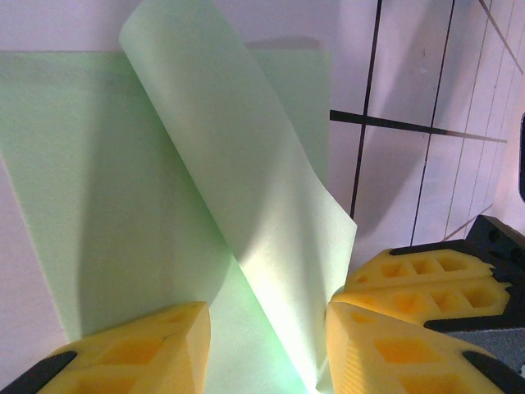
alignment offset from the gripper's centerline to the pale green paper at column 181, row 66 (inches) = left 0.7 and up 2.6
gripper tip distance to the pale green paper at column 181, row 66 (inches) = 2.7
